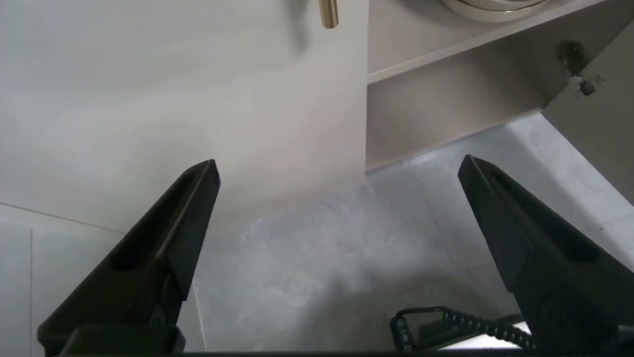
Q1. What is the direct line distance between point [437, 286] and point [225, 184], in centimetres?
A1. About 46.7 centimetres.

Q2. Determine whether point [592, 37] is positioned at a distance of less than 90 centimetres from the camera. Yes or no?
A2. Yes

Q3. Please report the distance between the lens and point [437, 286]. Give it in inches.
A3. 25.8 inches from the camera.

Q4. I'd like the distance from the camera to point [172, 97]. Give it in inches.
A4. 10.7 inches.

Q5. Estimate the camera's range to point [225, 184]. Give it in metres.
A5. It's roughly 0.463 metres from the lens.

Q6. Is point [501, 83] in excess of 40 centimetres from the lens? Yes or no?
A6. Yes

